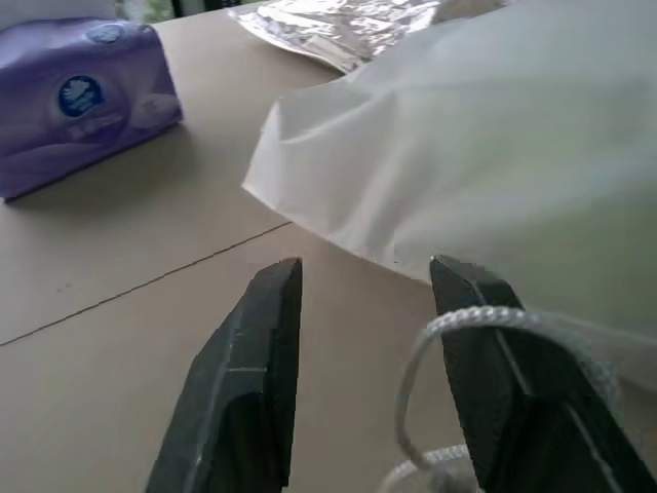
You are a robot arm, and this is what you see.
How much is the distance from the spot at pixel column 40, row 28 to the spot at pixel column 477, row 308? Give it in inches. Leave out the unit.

12.0

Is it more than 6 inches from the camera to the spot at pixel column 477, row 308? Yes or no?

No

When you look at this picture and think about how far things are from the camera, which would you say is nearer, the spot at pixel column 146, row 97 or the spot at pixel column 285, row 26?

spot at pixel column 146, row 97

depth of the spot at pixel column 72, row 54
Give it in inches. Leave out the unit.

9.0

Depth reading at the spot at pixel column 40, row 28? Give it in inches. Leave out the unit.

9.6

